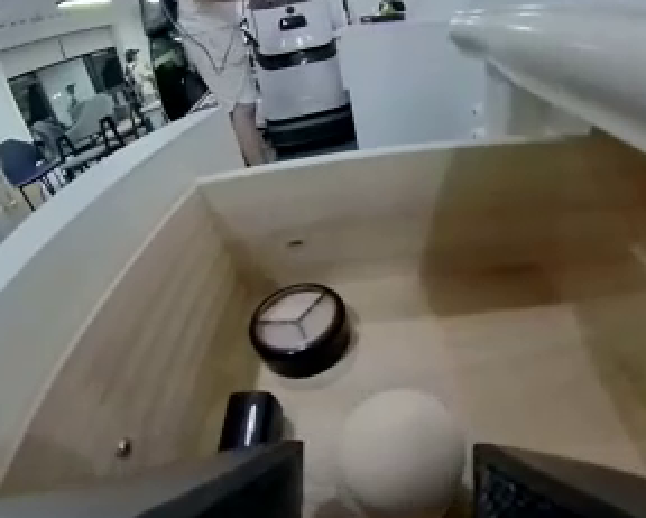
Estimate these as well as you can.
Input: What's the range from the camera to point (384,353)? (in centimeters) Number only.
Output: 16.1
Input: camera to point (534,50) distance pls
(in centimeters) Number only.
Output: 8.3
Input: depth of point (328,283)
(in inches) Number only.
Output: 7.7
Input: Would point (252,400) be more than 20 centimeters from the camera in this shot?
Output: No
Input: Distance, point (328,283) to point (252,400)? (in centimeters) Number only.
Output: 8.3
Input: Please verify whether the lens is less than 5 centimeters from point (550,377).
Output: No
